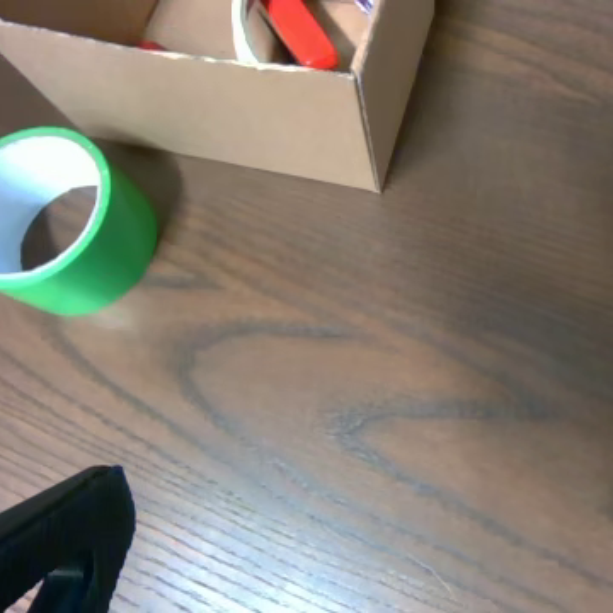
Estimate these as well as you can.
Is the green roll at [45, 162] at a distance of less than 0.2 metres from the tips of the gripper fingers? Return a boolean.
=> false
